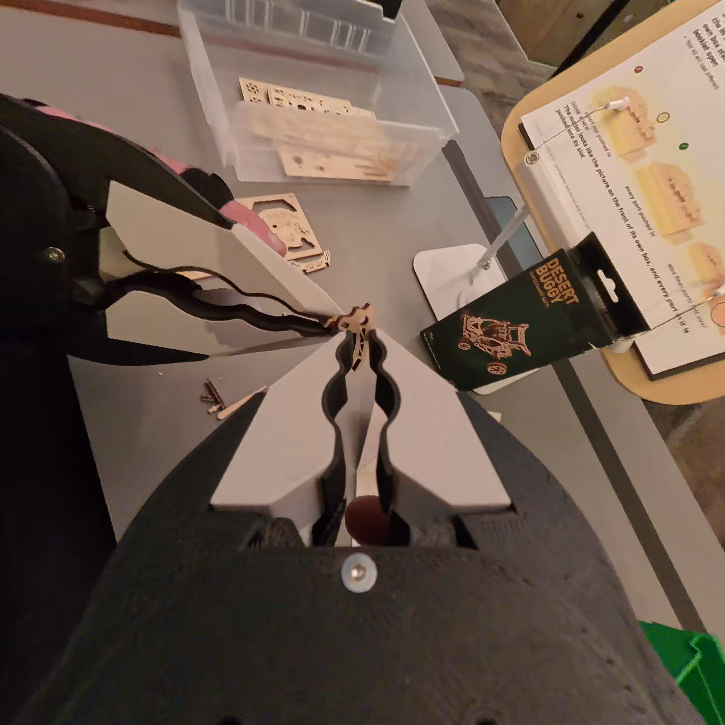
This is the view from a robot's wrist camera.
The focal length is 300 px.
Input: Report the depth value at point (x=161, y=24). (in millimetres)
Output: approx. 395 millimetres
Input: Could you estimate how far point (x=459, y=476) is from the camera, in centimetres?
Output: approx. 7.0 centimetres
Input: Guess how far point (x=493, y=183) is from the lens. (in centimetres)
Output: approx. 58.1 centimetres
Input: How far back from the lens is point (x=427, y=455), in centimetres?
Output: approx. 7.4 centimetres
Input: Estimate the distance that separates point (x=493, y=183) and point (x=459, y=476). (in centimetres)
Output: approx. 67.0 centimetres
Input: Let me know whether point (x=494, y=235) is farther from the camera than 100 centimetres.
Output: no
